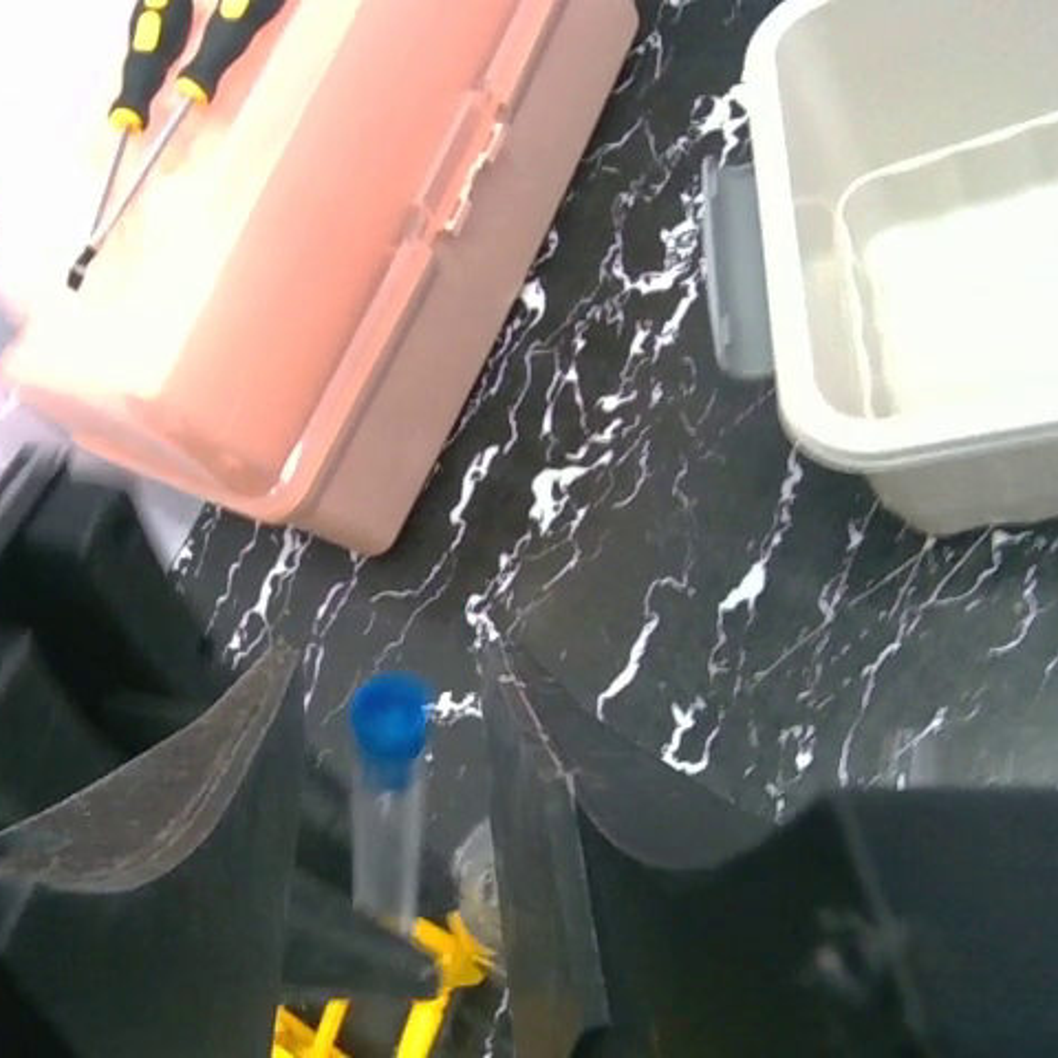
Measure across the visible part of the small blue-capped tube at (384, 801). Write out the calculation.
Actual size ≈ 1.3 cm
Edge pixels: (350, 800), (421, 804)
Apparent size = √((421 - 350)² + (804 - 800)²) = 71 px
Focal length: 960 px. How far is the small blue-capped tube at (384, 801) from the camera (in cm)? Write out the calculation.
Distance = focal length · actual size / apparent size = 960 · 1.3 / 71 = 17.6 cm
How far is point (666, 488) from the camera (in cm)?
50.1
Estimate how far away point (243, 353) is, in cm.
45.8
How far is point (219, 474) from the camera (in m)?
0.487
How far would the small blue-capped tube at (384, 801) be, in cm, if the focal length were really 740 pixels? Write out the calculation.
Distance = focal length · actual size / apparent size = 740 · 1.3 / 71 = 13.5 cm
